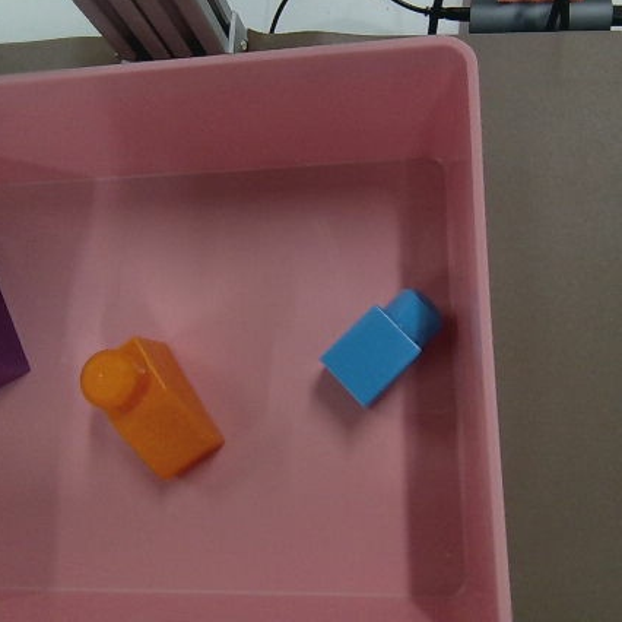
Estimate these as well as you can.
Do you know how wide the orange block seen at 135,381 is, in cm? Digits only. 4.2
